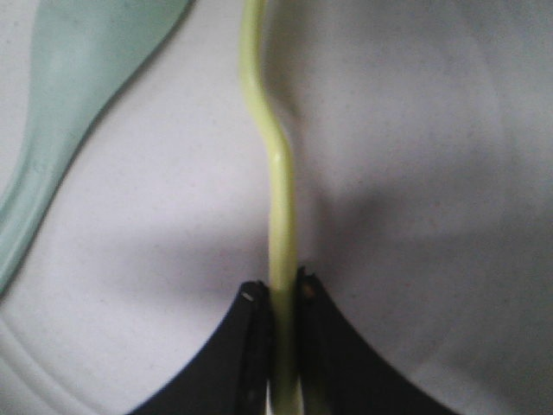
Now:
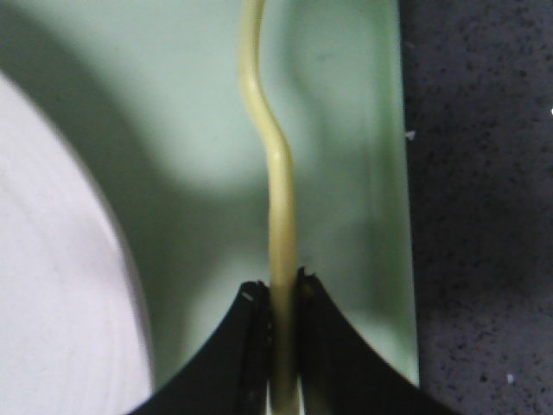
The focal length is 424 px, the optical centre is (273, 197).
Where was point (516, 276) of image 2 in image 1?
out of view
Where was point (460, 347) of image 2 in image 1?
out of view
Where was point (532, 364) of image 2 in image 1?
out of view
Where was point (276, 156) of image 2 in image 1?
moved
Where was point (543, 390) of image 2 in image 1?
out of view
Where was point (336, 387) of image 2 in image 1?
on the gripper
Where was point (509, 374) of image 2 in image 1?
out of view
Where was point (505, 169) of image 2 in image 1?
out of view
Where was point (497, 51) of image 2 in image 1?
out of view
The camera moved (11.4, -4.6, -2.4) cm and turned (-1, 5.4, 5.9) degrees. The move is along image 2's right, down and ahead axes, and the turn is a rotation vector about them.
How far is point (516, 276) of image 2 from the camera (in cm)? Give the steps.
Same point in image 1: out of view, so can't triangulate
Depth ≈ 14.2 cm
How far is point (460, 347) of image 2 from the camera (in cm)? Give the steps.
Same point in image 1: out of view, so can't triangulate
Depth ≈ 14.7 cm
